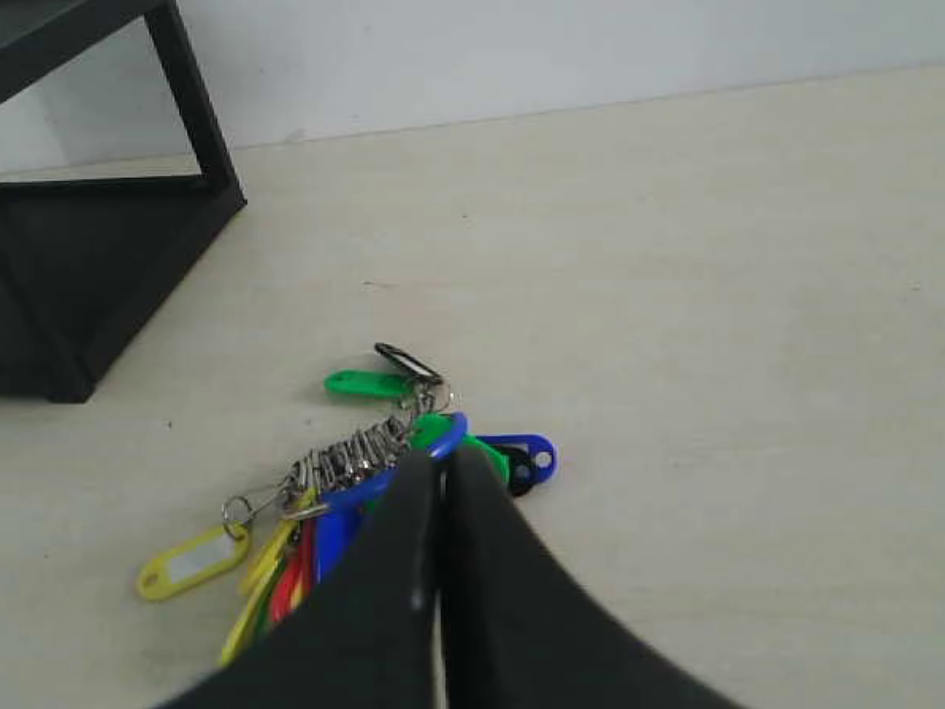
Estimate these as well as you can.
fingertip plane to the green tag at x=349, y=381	10.6 in
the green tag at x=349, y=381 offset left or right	left 1.9 in
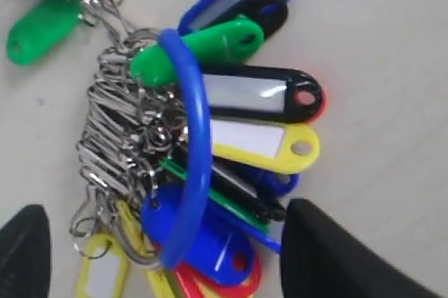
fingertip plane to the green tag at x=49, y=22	5.0 in
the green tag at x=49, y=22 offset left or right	left 2.0 in
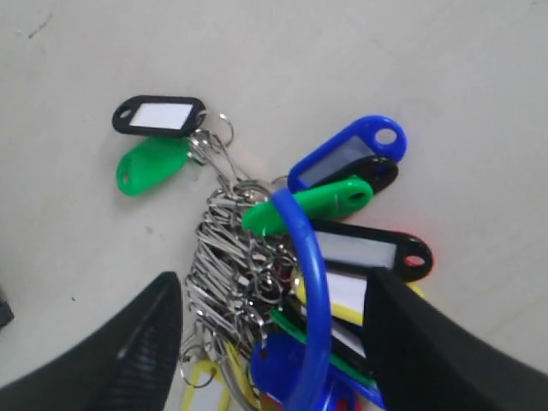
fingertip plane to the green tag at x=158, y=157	3.4 in
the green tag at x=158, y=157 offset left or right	left 2.0 in
